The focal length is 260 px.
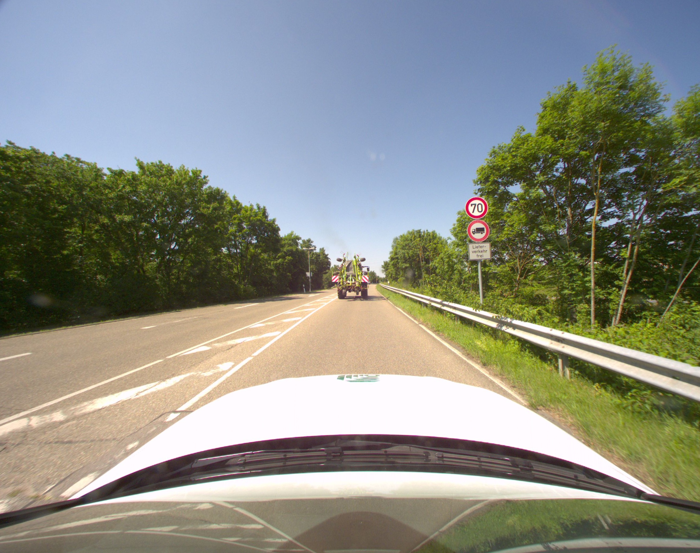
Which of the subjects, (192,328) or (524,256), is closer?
(192,328)

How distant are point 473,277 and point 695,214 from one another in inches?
603

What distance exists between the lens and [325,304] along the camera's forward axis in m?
15.9

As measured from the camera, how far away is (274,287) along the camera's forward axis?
37.3 metres

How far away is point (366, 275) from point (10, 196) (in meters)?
17.9

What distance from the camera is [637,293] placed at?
9964mm

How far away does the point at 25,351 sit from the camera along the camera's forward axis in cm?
611

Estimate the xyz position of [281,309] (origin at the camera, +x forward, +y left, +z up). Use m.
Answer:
(13.42, 3.75, -1.77)

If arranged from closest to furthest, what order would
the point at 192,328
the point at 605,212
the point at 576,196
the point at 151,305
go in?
the point at 192,328 → the point at 576,196 → the point at 605,212 → the point at 151,305

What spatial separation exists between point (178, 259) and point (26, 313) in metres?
8.93

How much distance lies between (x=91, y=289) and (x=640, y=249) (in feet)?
87.1

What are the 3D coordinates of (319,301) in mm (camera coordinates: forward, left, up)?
(18392, 2511, -1814)

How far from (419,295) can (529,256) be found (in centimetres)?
960

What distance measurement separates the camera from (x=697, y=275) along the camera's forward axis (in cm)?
1053

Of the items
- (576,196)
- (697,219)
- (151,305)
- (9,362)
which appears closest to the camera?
(9,362)

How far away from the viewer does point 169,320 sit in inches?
415

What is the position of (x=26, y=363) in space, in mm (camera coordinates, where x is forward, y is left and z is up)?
(5198, 6509, -1726)

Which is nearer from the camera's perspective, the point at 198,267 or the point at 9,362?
the point at 9,362

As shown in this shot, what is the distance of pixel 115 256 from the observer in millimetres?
18540

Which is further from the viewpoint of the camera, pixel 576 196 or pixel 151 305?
pixel 151 305

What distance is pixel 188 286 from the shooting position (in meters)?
22.2

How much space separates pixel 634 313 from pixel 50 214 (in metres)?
25.9

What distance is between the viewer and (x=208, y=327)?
8.86 metres
